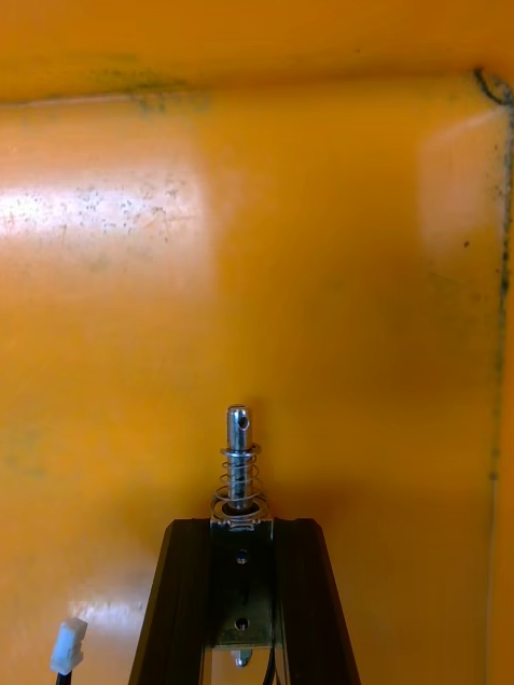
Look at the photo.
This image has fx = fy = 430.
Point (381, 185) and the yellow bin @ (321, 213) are 15 mm apart.
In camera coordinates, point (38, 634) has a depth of 117 mm.
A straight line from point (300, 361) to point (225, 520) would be 40 mm long.
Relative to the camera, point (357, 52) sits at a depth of 81 mm.
